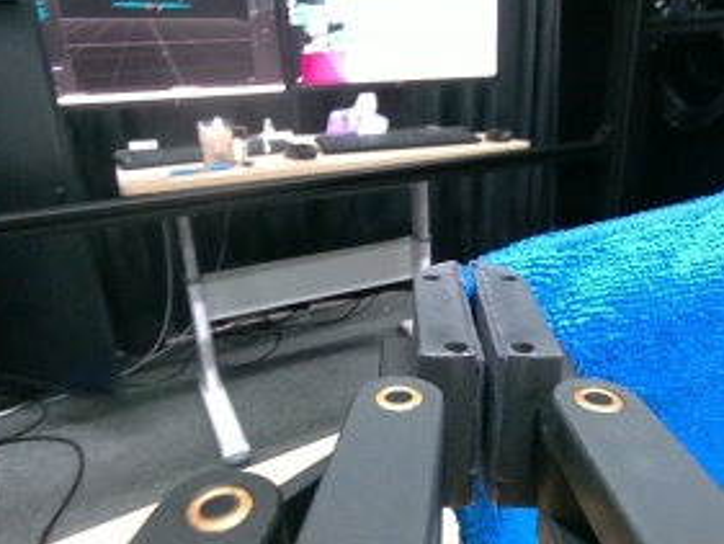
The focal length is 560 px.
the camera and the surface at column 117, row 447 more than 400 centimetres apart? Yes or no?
no
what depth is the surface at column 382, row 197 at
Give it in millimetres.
2264 millimetres
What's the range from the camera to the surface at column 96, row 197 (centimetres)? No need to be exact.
180 centimetres
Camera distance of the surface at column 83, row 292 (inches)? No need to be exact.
56 inches
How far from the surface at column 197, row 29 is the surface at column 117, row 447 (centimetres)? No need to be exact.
112 centimetres
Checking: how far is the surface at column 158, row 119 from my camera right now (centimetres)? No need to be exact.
178 centimetres
